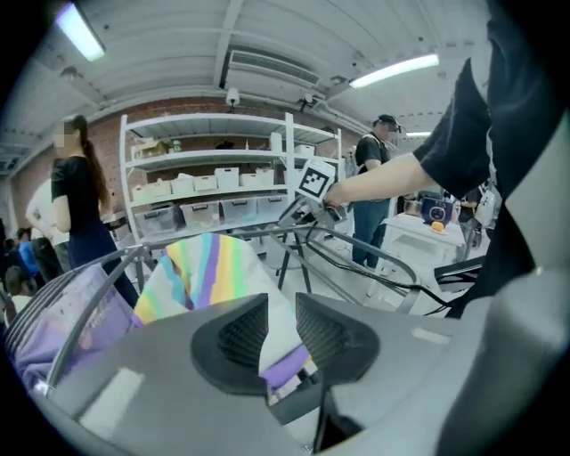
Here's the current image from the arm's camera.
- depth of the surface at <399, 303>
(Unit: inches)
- Approximately 38.0 in.
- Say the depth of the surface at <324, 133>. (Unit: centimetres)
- It's 178.4 cm away.
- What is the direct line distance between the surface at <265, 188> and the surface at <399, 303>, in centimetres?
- Close to 197.4 cm.
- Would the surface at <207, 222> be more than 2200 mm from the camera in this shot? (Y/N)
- N
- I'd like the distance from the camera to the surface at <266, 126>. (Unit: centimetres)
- About 155.4 cm.
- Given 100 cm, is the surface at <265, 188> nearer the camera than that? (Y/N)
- N
